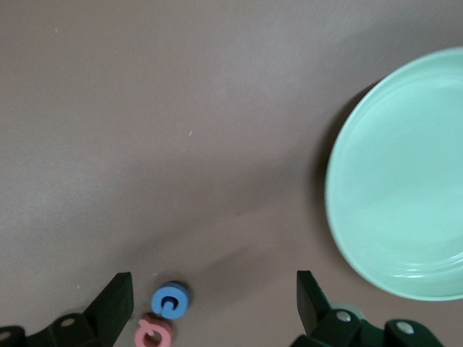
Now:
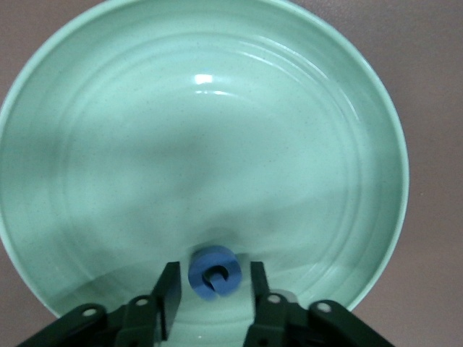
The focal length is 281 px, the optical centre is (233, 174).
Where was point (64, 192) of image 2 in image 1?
[341, 190]
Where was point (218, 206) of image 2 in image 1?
[435, 181]
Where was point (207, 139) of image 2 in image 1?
[425, 139]
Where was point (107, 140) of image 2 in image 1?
[366, 151]
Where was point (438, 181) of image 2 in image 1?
out of view
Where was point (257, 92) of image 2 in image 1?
[453, 105]
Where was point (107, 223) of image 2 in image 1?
[365, 206]
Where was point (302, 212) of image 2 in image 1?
out of view
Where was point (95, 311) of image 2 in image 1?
on the gripper
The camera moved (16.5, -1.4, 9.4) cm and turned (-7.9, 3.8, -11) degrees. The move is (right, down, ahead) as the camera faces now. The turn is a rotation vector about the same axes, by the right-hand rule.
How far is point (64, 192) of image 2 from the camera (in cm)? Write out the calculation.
Match in image 1: (341, 190)
Lens distortion: small
Without the rotation = (341, 190) rotated by (7.9, -3.8, 11) degrees = (319, 170)
Shift in x = 319 - 64 = 255 px
Pixels from centre = 319 - 233 = 86 px
Depth = (focal length * move right - pixels from centre * move ahead) / shift = (281 * 16.5 - 86 * 9.4) / 255 = (4636.5 - 808.4) / 255 = 3828.1 / 255 = 15.0 cm
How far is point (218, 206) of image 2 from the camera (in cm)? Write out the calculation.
Match in image 1: (435, 181)
Lens distortion: small
Without the rotation = (435, 181) rotated by (7.9, -3.8, 11) degrees = (406, 178)
Shift in x = 406 - 218 = 188 px
Pixels from centre = 406 - 233 = 173 px
Depth = (focal length * move right - pixels from centre * move ahead) / shift = (281 * 16.5 - 173 * 9.4) / 188 = (4636.5 - 1626.2) / 188 = 3010.3 / 188 = 16.0 cm
